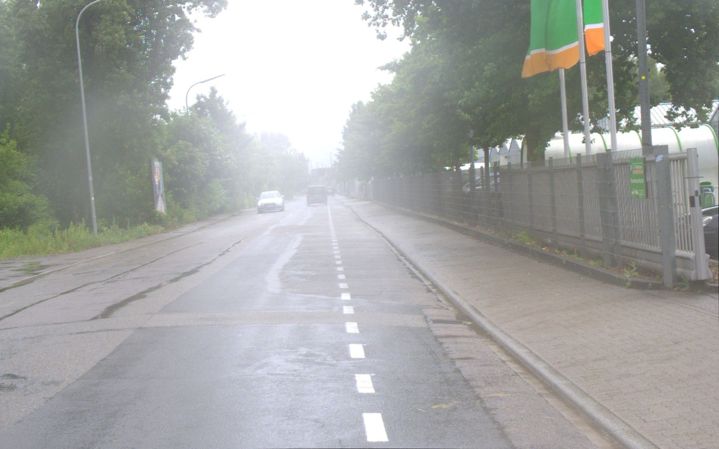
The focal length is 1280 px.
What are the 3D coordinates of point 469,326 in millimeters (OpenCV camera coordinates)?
(1330, 1254, 15237)

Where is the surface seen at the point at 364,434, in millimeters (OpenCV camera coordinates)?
(47, 1340, 8041)

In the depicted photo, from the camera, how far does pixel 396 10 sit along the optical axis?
28.2 metres

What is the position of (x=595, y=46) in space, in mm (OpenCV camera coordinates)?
(4079, -2946, 21970)

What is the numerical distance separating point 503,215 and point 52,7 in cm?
3475

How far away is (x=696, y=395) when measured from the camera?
9.08 m

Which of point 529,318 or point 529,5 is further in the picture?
point 529,5

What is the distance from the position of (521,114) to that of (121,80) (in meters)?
36.4

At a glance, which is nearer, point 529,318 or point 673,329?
point 673,329

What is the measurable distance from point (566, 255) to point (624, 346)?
10.6 m

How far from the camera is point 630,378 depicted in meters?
10.1

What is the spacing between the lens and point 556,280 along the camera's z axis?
1920 cm

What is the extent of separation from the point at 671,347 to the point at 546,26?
17619 millimetres

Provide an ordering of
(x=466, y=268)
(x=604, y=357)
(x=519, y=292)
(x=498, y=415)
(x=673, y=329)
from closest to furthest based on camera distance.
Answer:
1. (x=498, y=415)
2. (x=604, y=357)
3. (x=673, y=329)
4. (x=519, y=292)
5. (x=466, y=268)

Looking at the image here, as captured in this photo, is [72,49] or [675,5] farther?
[72,49]

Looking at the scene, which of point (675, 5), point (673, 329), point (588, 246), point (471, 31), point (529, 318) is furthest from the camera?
point (471, 31)

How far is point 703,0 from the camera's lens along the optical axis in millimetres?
26582

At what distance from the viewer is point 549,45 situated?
24.5 m

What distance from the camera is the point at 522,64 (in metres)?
27.4

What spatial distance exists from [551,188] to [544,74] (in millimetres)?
2522

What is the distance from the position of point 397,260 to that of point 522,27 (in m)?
5.88

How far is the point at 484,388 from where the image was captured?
10.4 metres

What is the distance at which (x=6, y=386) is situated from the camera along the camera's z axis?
10.6m
